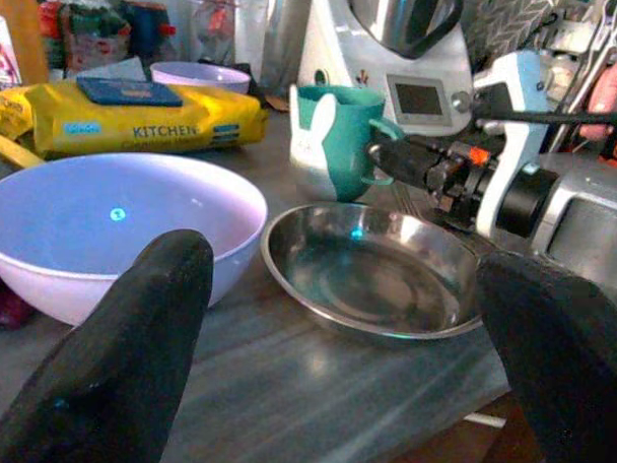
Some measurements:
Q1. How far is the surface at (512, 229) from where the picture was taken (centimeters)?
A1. ~25 cm.

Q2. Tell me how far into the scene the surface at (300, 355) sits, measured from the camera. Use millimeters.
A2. ~228 mm.

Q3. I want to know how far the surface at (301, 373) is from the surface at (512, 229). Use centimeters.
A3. ~16 cm.

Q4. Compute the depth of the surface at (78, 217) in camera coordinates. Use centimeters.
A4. ~25 cm.

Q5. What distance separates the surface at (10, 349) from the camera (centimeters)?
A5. ~20 cm.

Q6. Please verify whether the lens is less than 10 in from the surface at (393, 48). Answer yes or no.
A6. No.

